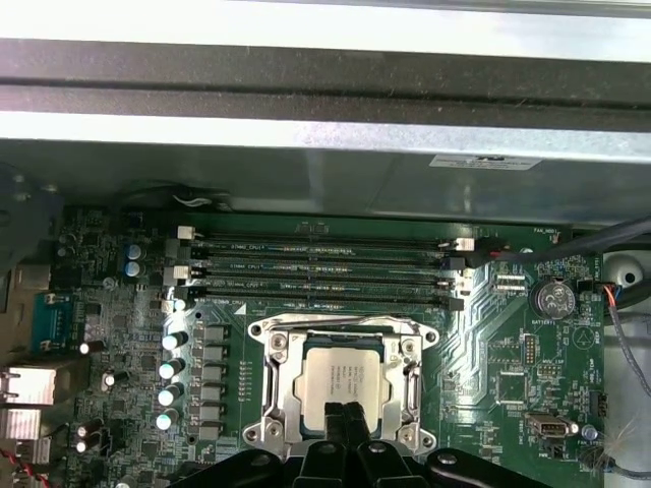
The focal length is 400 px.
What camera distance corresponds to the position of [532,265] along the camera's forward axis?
22.1 cm

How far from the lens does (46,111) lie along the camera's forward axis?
0.242 feet

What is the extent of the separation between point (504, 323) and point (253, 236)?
0.474ft

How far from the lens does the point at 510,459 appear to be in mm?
213

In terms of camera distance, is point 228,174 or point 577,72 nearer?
point 577,72

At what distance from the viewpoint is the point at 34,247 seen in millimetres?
171

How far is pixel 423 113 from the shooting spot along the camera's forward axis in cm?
7.4

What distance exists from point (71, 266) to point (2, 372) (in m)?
0.057

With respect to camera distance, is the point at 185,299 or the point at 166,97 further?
the point at 185,299

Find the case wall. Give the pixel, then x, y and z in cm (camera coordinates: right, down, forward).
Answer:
(326,132), at (0.0, -2.1, 7.3)

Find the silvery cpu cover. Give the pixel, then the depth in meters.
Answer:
(274,358), 0.213 meters

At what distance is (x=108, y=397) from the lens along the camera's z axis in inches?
8.46

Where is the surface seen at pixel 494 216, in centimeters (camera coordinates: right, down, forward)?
(8.4, -1.6, 19.8)

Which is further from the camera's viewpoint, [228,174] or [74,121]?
[228,174]

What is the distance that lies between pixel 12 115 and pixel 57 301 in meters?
0.174

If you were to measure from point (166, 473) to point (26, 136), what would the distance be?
7.83 inches

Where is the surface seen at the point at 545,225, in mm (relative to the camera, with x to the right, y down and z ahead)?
(120, -13, 219)

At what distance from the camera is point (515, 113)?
2.89 inches

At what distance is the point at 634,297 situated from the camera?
0.756 feet
